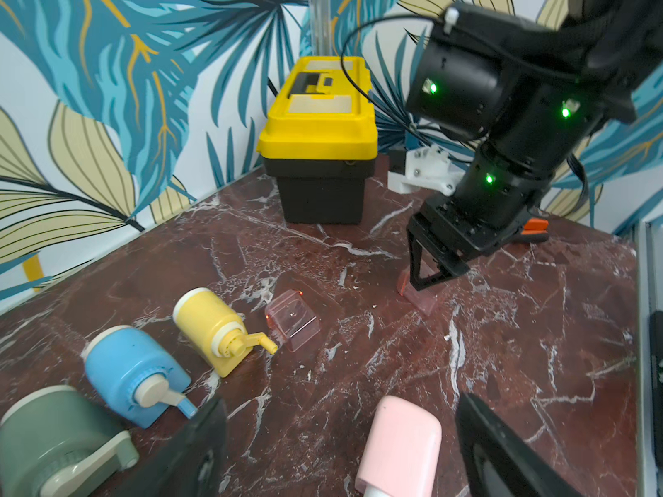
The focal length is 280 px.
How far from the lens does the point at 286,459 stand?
27.8cm

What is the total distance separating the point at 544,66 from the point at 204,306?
1.117 ft

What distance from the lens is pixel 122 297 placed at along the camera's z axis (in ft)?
1.370

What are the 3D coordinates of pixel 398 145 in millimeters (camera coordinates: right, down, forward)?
(176, -253, 724)

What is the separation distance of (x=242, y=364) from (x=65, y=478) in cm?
15.8

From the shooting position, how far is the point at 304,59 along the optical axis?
60.2 cm

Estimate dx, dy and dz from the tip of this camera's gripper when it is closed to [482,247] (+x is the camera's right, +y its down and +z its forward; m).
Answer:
(0.122, -0.050, 0.132)

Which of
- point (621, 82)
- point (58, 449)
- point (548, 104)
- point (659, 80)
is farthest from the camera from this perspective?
point (659, 80)

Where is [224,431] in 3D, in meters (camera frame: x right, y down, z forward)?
(-0.036, 0.058, 0.095)

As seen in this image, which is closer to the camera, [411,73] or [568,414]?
[568,414]

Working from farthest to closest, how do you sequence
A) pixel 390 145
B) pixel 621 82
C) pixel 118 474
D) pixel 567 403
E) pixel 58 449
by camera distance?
pixel 390 145
pixel 567 403
pixel 118 474
pixel 58 449
pixel 621 82

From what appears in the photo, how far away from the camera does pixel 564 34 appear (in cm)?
15.5

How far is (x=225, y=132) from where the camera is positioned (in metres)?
0.606

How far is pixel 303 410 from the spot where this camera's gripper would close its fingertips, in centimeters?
24.4

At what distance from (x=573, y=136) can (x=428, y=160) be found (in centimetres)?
13.1

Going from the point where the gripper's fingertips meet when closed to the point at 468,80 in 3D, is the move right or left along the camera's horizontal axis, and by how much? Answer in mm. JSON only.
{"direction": "right", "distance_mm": 89}

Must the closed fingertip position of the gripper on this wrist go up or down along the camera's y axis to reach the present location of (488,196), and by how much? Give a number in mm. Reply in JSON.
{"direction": "up", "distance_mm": 90}

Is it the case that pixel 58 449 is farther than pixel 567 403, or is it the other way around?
pixel 567 403

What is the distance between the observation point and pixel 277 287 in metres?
0.421

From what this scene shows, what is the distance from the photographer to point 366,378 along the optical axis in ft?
1.073

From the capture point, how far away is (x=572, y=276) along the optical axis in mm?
416

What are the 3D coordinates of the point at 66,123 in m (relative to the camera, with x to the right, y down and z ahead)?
(-0.378, -0.168, 0.412)

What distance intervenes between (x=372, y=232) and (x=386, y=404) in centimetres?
30.3

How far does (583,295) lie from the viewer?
0.393 metres

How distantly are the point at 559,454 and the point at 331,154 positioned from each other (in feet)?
1.356

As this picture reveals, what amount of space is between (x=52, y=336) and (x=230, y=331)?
0.279 metres

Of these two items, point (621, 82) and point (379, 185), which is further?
point (379, 185)
